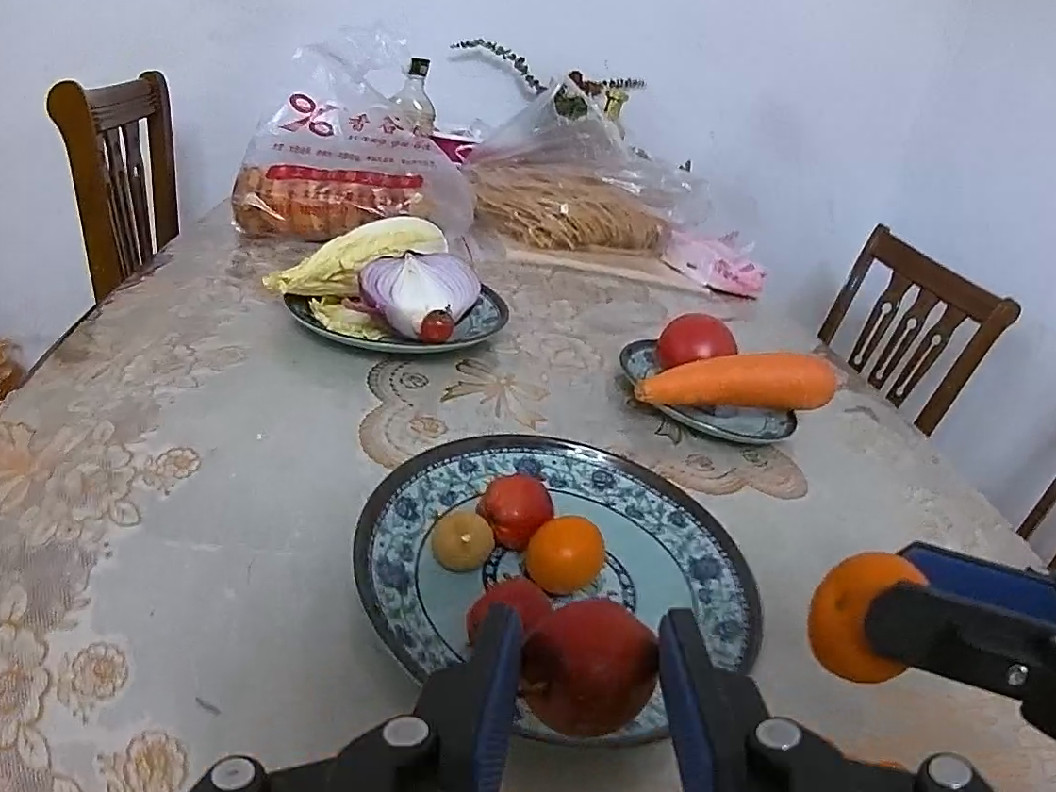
**If the robot turns its camera a little to the right, does the carrot move toward the middle of the view?**
yes

**Someone faces the lens and wants the carrot. Starting from the red apple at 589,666, which way should they reach, their right or left?**
left

**With a depth crop keeping only points farther than some threshold, which of the tomato at 694,334 or the red apple could be kept while the other is removed?**
the tomato

